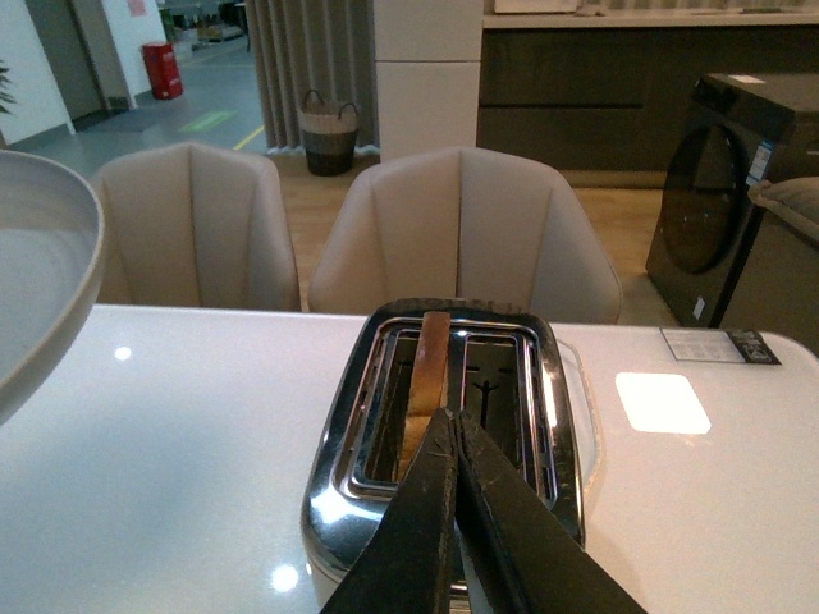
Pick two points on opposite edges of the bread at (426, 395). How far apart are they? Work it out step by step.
Physical span ≈ 2.1 cm
Edges: (410, 394), (444, 398)
Span in the image = √((444 - 410)² + (398 - 394)²) = 34 px
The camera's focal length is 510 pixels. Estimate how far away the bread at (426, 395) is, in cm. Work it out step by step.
Distance = focal length · physical span / span in the image = 510 · 2.1 / 34 = 31.5 cm
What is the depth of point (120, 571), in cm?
43.6
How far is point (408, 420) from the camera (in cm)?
30.1
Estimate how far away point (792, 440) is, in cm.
55.5
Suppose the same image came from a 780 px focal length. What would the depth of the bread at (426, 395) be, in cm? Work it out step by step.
Distance = focal length · physical span / span in the image = 780 · 2.1 / 34 = 48.2 cm
